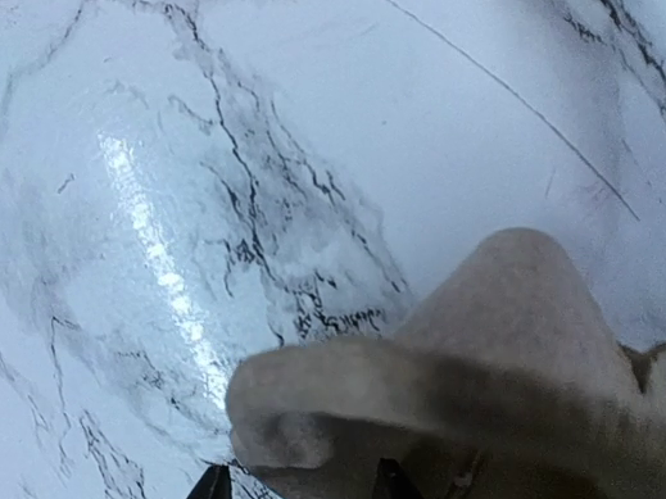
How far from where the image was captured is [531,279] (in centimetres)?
9.2

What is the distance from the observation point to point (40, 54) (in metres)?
0.107

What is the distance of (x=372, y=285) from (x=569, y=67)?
0.255ft

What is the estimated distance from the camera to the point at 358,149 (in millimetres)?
105

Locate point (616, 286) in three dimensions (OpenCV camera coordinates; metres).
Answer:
(0.078, 0.009, 0.104)

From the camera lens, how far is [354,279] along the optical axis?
0.108m

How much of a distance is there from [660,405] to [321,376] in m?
0.085

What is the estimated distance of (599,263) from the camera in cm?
10.4

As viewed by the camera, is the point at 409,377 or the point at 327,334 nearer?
the point at 409,377

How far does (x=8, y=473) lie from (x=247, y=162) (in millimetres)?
155

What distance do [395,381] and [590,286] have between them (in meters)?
0.061

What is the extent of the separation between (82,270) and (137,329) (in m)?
0.024

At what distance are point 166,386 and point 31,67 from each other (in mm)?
108

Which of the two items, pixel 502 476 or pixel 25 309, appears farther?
pixel 25 309

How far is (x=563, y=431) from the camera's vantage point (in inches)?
3.42

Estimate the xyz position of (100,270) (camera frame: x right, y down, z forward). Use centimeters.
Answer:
(-6.5, 0.6, 11.3)

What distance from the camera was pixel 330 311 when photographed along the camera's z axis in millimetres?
110

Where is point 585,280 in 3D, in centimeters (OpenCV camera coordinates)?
(6.7, 0.8, 10.4)

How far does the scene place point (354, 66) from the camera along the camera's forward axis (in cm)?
10.3

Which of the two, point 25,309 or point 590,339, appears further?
point 25,309

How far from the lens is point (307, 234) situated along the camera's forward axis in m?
0.108
